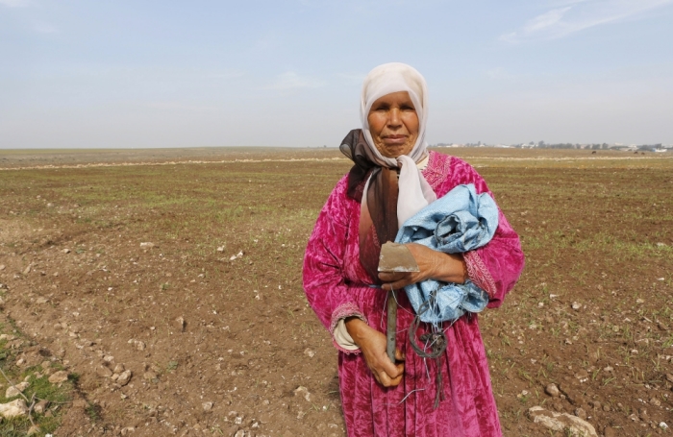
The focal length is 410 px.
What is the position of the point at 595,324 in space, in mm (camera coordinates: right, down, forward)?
(2444, 997, 3887)

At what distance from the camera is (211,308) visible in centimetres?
442

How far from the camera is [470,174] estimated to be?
4.31ft

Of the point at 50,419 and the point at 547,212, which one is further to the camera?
the point at 547,212

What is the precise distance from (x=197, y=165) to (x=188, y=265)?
27.1m

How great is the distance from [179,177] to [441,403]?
68.0 feet

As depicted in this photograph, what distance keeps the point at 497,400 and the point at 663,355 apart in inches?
61.6

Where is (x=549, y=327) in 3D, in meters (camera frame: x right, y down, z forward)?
(2.00, 1.03, 3.86)

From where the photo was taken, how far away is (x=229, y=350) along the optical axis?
3.64m

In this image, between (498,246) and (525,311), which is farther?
(525,311)

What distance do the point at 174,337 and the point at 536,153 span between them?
236 feet

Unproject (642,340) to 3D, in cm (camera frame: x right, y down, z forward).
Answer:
(263, 105, 354)

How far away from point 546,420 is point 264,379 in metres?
1.98

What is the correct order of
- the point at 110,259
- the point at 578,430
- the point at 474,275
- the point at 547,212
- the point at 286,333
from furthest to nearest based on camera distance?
the point at 547,212, the point at 110,259, the point at 286,333, the point at 578,430, the point at 474,275

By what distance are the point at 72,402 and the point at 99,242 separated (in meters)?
4.71

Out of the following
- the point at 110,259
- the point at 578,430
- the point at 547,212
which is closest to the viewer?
the point at 578,430

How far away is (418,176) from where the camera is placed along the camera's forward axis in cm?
122

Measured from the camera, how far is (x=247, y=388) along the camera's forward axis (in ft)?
10.2

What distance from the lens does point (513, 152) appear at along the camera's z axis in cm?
7019

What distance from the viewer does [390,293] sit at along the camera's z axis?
1.26 metres

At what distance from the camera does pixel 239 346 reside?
12.2 feet

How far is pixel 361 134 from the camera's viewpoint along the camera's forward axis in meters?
1.39

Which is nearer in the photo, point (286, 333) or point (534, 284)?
point (286, 333)
